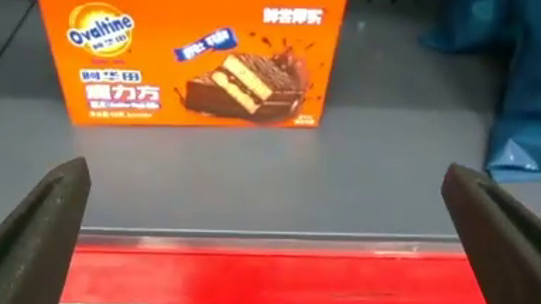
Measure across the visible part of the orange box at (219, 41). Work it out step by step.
True size: about 17.8 cm
Opposite edges: (49, 39), (337, 43)
Size in the image = sqrt((337 - 49)^2 + (43 - 39)^2) = 288 px
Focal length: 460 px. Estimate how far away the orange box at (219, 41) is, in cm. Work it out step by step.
Distance from the camera = focal length * true size / size in the image = 460 * 17.8 / 288 = 28.4 cm
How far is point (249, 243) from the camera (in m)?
0.265
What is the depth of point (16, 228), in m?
0.092
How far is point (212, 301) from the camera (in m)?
0.277
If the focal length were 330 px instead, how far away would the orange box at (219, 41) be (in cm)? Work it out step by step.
Distance from the camera = focal length * true size / size in the image = 330 * 17.8 / 288 = 20.4 cm
